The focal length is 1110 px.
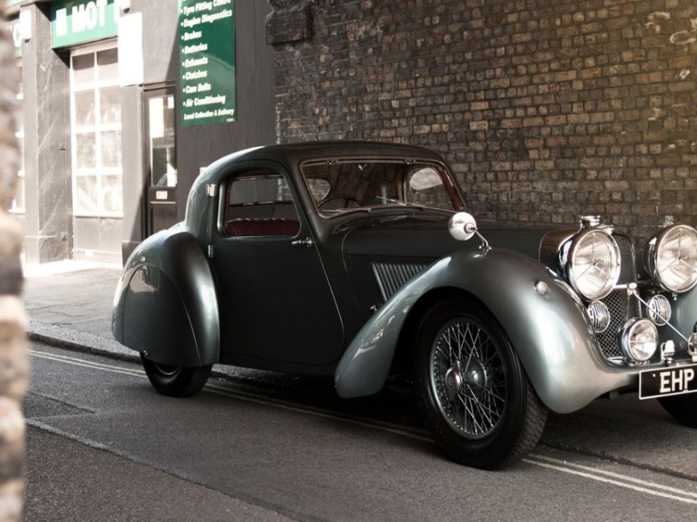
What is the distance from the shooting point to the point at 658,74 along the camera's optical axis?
867cm

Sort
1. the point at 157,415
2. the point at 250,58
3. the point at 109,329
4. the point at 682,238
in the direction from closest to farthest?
the point at 682,238 → the point at 157,415 → the point at 109,329 → the point at 250,58

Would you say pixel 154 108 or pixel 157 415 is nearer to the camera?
pixel 157 415

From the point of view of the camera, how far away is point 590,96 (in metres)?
9.20

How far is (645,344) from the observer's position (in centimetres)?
510

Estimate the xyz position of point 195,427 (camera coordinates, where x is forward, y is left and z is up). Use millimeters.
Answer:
(6236, 855, -935)

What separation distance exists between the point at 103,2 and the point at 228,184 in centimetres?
1101

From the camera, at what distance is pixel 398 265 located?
5903 millimetres

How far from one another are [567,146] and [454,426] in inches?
185

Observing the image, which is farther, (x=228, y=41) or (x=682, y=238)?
(x=228, y=41)

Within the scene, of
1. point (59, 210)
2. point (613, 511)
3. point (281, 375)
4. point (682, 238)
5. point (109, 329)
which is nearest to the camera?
point (613, 511)

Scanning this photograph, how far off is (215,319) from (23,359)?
5037mm

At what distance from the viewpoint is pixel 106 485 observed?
193 inches

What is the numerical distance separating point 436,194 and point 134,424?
2311mm

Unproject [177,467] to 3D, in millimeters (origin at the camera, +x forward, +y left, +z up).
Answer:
(5247, 807, -974)

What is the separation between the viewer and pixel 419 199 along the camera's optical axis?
683cm

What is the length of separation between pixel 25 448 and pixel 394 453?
1879 mm

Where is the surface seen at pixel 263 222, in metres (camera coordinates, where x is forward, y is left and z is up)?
(6.86, 0.52, 0.23)

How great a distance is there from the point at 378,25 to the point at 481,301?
22.0 feet

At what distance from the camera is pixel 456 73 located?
1041 centimetres

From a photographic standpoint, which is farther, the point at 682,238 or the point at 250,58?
the point at 250,58

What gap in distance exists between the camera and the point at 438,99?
10.6 metres

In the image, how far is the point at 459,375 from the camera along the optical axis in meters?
5.22
